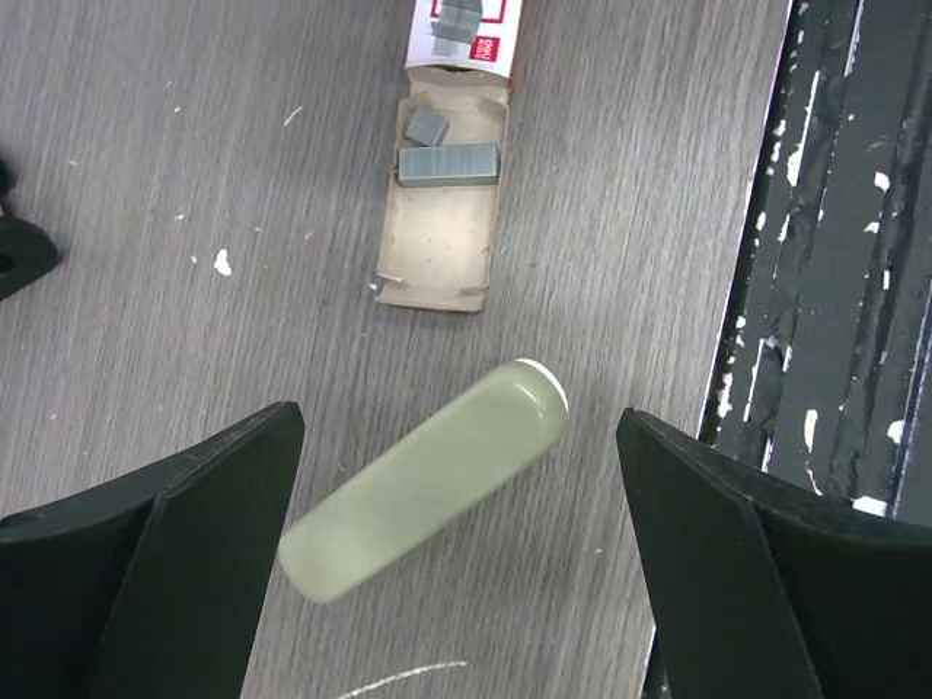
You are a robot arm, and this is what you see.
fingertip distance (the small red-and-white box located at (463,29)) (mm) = 142
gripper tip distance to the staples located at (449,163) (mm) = 104
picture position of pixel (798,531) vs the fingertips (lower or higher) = lower
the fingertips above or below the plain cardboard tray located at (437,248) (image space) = below
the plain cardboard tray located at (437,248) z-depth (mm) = 214
